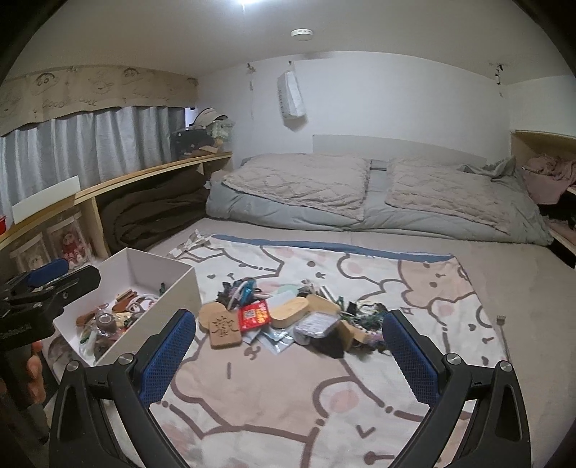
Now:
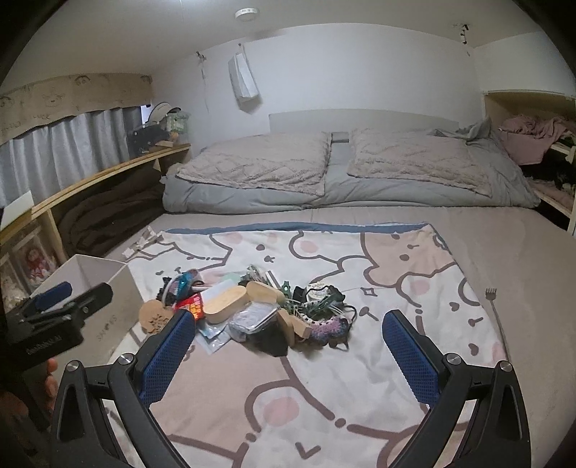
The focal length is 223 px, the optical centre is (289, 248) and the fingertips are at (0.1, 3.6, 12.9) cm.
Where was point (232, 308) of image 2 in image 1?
[296, 316]
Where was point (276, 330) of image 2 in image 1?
[335, 337]
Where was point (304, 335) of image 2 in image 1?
[363, 341]
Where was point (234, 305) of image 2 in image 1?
[298, 313]
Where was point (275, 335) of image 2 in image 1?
[334, 341]
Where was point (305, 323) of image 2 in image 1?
[362, 332]
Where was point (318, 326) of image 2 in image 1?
[370, 335]
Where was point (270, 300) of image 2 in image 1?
[331, 312]
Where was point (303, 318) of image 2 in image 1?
[358, 327]
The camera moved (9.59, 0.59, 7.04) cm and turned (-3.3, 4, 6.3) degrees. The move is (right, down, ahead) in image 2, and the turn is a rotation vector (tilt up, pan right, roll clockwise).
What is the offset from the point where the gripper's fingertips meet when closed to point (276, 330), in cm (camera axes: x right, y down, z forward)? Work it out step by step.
Same point in image 1: (335, 337)
Lens distortion: too large to triangulate
Estimated depth ≈ 31.9 cm
Right of the camera ≈ -2.0 cm
Down from the camera ≈ 12.4 cm
From the fingertips = (right, down, depth) − fingertips = (-2.0, 12.4, 31.9) − (0.1, 3.6, 12.9) = (-2.1, 8.8, 19.0) cm
Would the fingertips close on that exact spot? no
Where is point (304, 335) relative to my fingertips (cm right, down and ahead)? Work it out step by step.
Same point in image 1: (363, 341)
Lens distortion: too large to triangulate
Estimated depth ≈ 28.7 cm
Right of the camera ≈ 1.9 cm
Down from the camera ≈ 11.9 cm
From the fingertips = (right, down, depth) − fingertips = (1.9, 11.9, 28.7) − (0.1, 3.6, 12.9) = (1.8, 8.3, 15.8) cm
Would the fingertips close on that exact spot? no
